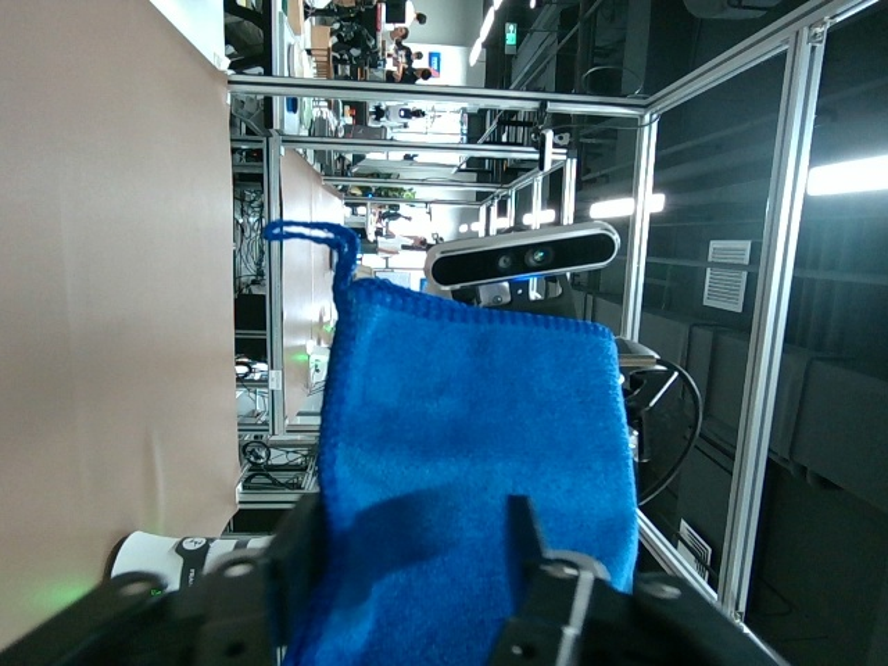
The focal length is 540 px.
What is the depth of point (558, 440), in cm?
16.9
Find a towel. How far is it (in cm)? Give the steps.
Location: (461, 408)
Opposite edges: (321, 446), (626, 431)
Size in pixels = √((626 − 321)² + (446 − 431)²) = 305 px
Actual size ≈ 9.5 cm
Depth = focal length × actual size ÷ size in pixels = 540 × 9.5 ÷ 305 = 16.8 cm
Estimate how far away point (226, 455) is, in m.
1.47
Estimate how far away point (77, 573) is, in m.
0.77
